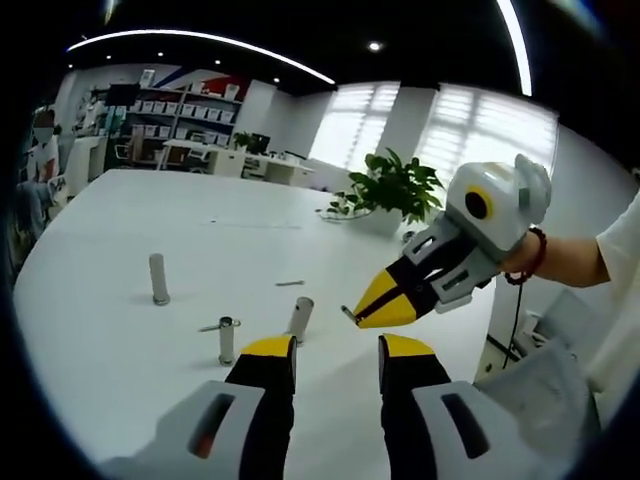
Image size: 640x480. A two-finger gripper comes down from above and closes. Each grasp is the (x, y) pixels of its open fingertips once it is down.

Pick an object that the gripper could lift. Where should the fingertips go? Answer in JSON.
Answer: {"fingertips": [[197, 350], [244, 332]]}

